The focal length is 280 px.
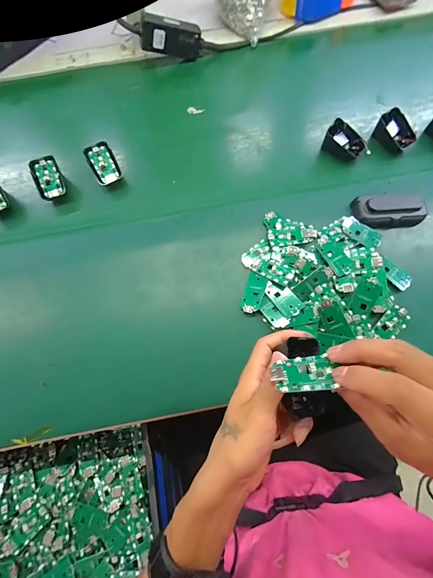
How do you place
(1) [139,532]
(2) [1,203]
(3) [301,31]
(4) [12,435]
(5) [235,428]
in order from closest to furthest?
(5) [235,428] → (4) [12,435] → (1) [139,532] → (2) [1,203] → (3) [301,31]

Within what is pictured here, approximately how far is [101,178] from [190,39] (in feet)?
1.15

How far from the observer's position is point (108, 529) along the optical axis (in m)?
0.41

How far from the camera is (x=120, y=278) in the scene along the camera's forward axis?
0.50 metres

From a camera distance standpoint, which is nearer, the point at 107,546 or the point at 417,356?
the point at 417,356

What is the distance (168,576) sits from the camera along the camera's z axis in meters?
0.23

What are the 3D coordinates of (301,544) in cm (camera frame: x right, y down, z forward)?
(8.9, 26.8, 29.5)

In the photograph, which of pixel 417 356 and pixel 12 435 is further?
pixel 12 435

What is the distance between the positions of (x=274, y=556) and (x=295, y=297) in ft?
0.95

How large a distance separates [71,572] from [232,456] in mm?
392

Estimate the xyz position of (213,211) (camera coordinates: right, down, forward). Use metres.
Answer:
(-0.006, -0.146, 0.529)

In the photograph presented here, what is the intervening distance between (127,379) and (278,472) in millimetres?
289

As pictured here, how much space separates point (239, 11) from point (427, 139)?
17.86 inches

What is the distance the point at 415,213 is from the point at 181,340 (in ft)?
1.36

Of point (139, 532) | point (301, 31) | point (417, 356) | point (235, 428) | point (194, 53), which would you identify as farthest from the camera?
point (301, 31)

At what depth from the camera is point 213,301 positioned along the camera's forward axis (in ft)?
1.40

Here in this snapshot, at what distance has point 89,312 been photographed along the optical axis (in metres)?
0.47

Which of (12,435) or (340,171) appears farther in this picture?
(340,171)

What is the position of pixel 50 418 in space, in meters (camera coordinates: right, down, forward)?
(-0.223, 0.173, 0.376)

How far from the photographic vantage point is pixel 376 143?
51.2cm

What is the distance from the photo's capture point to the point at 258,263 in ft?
1.39

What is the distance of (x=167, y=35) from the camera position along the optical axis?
1.784ft

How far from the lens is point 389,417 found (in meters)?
0.20
